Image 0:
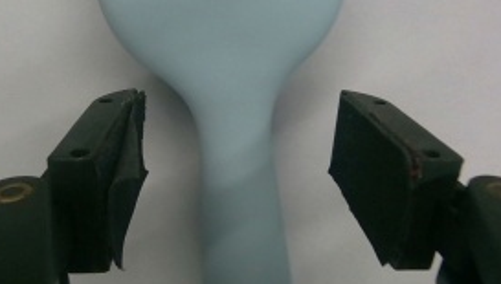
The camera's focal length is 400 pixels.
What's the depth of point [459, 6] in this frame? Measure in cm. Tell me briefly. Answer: Depth: 15.0 centimeters.
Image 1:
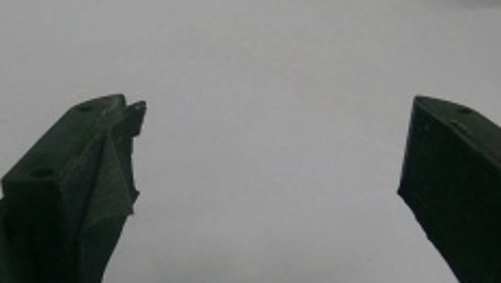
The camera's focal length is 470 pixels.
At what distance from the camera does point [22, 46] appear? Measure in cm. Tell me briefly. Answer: Maybe 21.8 centimeters.
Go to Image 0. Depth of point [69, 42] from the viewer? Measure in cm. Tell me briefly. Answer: Close to 14.0 centimeters.
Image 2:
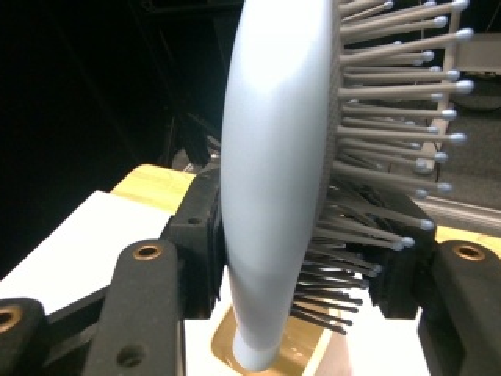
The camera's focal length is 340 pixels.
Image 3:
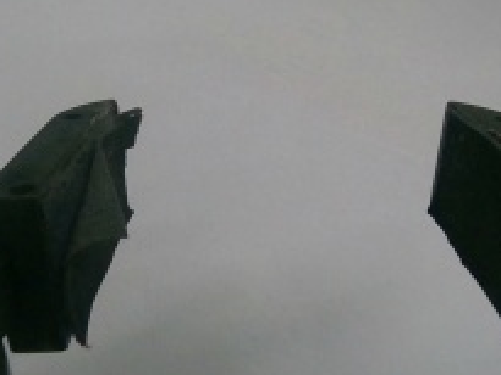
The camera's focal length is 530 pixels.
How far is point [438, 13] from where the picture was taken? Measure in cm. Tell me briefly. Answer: About 29.4 centimeters.
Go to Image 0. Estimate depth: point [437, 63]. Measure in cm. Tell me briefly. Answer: Depth: 14.6 centimeters.
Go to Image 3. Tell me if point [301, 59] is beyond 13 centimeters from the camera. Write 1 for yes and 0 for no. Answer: 1
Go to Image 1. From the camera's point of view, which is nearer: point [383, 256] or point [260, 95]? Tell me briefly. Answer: Closer: point [383, 256]
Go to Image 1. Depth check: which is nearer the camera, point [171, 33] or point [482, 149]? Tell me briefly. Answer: Point [482, 149].
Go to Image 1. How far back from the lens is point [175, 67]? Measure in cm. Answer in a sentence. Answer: That's 22.6 centimeters.
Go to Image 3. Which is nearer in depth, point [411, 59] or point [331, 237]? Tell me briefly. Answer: Closer: point [331, 237]
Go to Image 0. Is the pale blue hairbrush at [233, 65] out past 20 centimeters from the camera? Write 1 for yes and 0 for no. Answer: 0
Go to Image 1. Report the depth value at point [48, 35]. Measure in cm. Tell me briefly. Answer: 22.8 centimeters, roughly.
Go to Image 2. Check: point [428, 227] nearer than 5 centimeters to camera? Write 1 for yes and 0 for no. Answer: 0
